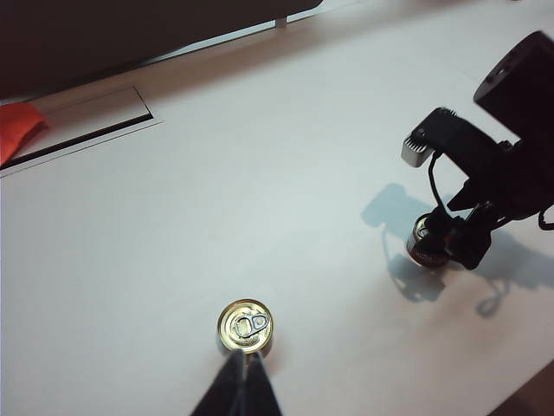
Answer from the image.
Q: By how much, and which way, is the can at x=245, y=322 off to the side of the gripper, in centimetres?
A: left: 2.7 centimetres
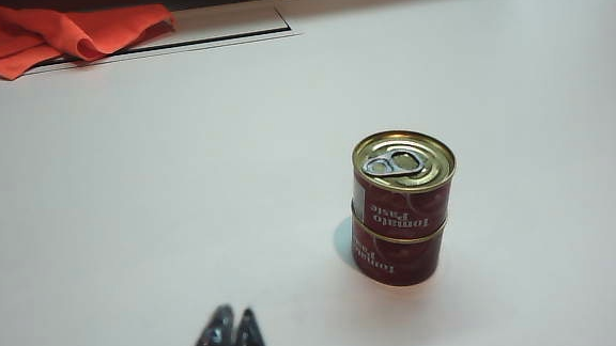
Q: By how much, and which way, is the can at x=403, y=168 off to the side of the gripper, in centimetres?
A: right: 7.1 centimetres
